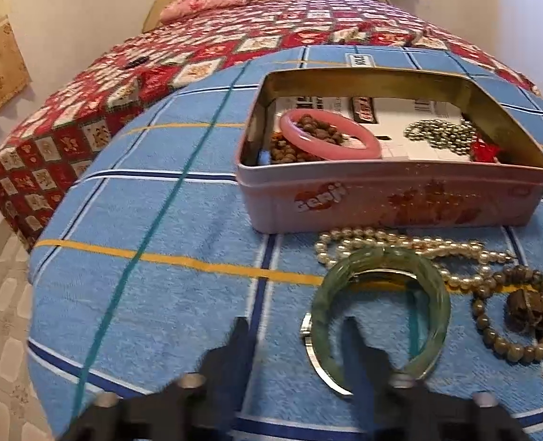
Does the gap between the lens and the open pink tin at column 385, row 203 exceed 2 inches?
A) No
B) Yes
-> B) Yes
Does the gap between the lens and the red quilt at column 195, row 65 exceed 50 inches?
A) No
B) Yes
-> A) No
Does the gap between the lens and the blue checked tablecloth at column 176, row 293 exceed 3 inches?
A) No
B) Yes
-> B) Yes
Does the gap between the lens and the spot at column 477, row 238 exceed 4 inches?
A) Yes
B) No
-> A) Yes
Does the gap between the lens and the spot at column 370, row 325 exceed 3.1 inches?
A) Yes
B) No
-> A) Yes
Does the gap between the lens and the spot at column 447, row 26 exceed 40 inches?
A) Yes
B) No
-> A) Yes
